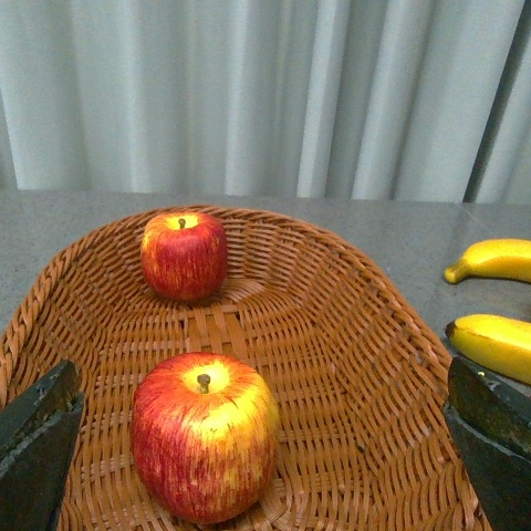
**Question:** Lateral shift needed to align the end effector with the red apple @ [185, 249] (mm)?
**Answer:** Left 31 millimeters

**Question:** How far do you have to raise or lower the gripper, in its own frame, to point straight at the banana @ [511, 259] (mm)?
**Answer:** Down 135 millimeters

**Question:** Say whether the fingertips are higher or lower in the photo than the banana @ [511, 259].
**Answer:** Lower

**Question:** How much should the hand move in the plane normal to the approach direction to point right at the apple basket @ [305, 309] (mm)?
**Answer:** Right 65 millimeters, down 137 millimeters

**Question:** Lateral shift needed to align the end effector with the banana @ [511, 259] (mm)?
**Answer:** Right 283 millimeters

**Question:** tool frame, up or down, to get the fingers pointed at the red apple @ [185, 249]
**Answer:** Down

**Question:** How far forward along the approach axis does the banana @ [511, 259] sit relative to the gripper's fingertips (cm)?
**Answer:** Roughly 30.1 centimeters

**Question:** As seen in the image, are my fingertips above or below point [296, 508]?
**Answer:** Above

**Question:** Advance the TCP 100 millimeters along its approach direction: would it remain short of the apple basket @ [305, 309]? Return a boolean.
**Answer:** True

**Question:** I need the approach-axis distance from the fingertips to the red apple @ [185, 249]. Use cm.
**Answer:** Roughly 21.2 centimeters

